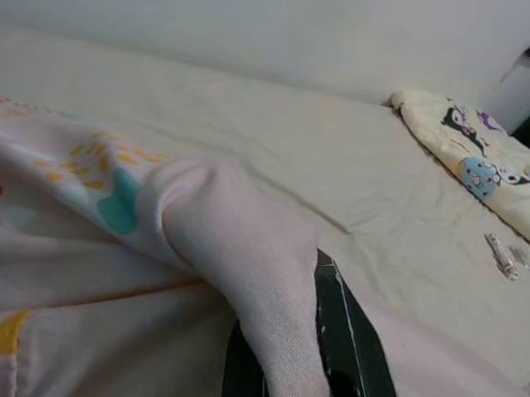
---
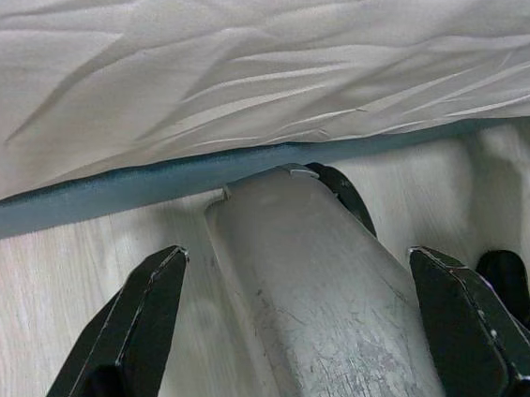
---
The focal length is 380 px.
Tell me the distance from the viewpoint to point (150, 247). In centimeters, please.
About 49.7 cm
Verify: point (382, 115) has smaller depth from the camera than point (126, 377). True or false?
False
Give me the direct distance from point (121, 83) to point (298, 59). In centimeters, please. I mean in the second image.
About 6.6 cm
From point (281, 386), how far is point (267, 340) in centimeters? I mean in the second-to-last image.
About 0.7 cm
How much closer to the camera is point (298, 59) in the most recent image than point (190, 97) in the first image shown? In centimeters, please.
72.1 cm
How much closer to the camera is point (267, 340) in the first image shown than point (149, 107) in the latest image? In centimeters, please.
8.8 cm
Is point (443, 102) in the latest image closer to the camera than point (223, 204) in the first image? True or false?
False
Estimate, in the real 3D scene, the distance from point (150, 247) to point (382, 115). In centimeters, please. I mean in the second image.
About 36.4 cm
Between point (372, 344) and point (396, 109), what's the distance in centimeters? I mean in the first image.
About 140.2 cm
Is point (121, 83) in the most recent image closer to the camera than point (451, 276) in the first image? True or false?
True
